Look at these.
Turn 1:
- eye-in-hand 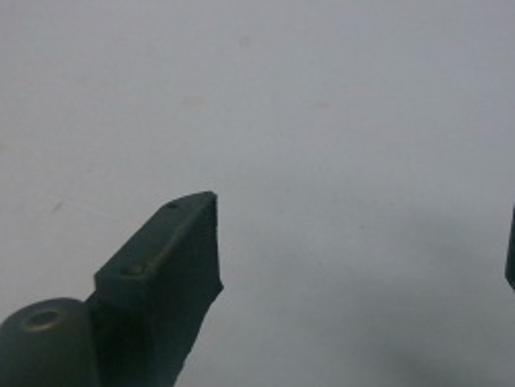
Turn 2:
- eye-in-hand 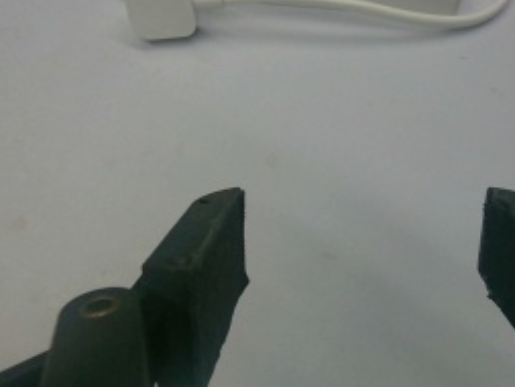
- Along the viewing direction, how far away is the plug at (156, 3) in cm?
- 25.4 cm
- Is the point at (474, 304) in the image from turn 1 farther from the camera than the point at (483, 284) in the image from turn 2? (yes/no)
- No
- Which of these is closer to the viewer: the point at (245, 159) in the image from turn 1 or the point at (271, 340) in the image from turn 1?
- The point at (271, 340) in the image from turn 1
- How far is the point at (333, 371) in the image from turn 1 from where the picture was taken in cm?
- 13.1 cm
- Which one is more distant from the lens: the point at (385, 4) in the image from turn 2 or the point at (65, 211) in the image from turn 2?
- The point at (385, 4) in the image from turn 2
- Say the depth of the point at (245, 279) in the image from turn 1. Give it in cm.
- 15.3 cm
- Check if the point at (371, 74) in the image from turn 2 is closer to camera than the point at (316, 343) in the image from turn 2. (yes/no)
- No
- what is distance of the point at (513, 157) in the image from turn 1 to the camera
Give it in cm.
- 15.4 cm
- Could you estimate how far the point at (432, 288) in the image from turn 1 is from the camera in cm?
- 13.6 cm
